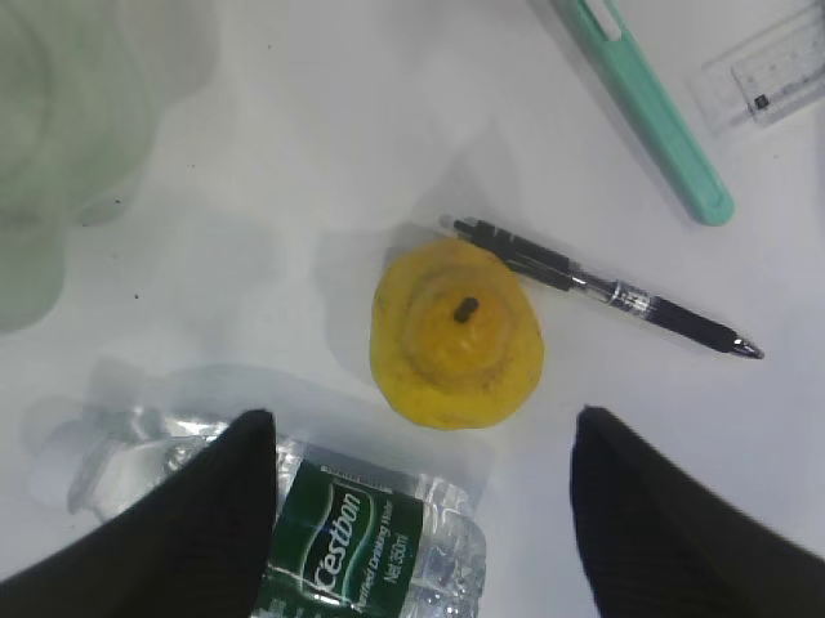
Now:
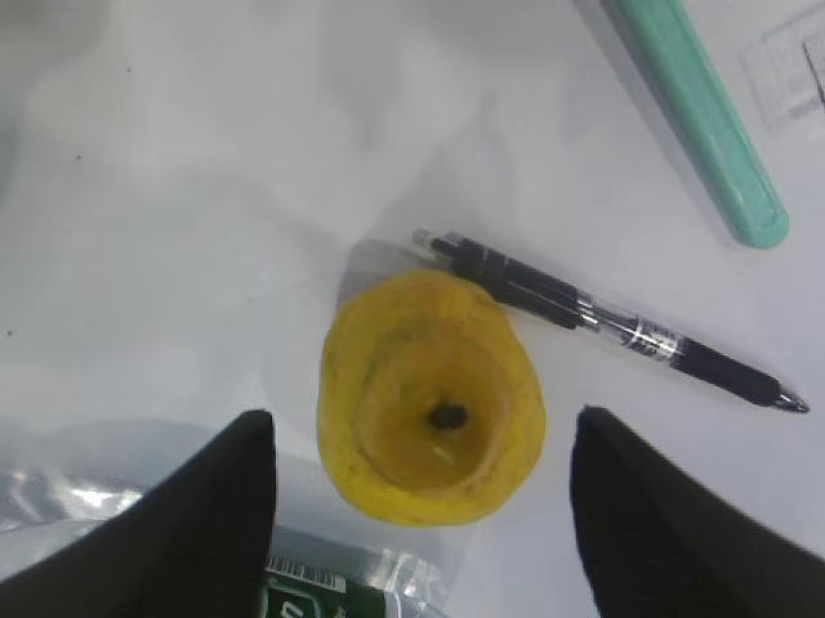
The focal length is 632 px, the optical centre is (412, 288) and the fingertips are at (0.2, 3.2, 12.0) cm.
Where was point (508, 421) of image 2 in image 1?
[513, 336]
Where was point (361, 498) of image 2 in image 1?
[405, 401]
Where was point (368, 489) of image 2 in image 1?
[410, 391]
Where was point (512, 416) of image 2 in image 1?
[515, 333]
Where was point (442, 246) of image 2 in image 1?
[462, 225]
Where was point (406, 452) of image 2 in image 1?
[439, 357]
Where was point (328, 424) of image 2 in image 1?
[379, 348]
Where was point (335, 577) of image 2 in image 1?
[384, 485]
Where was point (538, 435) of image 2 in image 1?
[537, 358]
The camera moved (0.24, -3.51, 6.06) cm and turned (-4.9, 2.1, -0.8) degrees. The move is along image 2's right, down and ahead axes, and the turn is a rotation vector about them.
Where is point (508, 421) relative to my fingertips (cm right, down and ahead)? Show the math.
Same point in image 1: (513, 336)
Lens distortion: small
With the camera's turn undone = (513, 336) rotated by (4.9, -2.1, 0.8) degrees = (489, 283)
Shift in y = 283 - 421 = -138 px
Pixels from centre = 283 - 288 = -5 px
Depth = (focal length · move down - pixels from centre · move ahead) / shift = (632 · (-3.51) - (-5) · 6.06) / (-138) = (-2218.32 - (-30.3)) / (-138) = -2188.02 / (-138) = 15.9 cm
Right of the camera = (x - centre x) · depth / focal length = (508 - 412) · 15.9 / 632 = 2.4 cm
Down from the camera = (y - centre y) · depth / focal length = (421 - 288) · 15.9 / 632 = 3.3 cm
Offset = (right, down, depth) - fingertips = (2.4, 3.3, 15.9) - (0.2, 3.2, 12.0) = (2.2, 0.1, 3.9) cm
Between the fingers? no
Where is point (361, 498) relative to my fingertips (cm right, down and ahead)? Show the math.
Same point in image 1: (405, 401)
Lens distortion: small
With the camera's turn undone = (405, 401) rotated by (4.9, -2.1, 0.8) degrees = (381, 346)
Shift in y = 346 - 498 = -152 px
Pixels from centre = 346 - 288 = 58 px
Depth = (focal length · move down - pixels from centre · move ahead) / shift = (632 · (-3.51) - 58 · 6.06) / (-152) = (-2218.32 - 351.48) / (-152) = -2569.8 / (-152) = 16.9 cm
Right of the camera = (x - centre x) · depth / focal length = (361 - 412) · 16.9 / 632 = -1.4 cm
Down from the camera = (y - centre y) · depth / focal length = (498 - 288) · 16.9 / 632 = 5.6 cm
Offset = (right, down, depth) - fingertips = (-1.4, 5.6, 16.9) - (0.2, 3.2, 12.0) = (-1.6, 2.4, 4.9) cm
Between the fingers? no
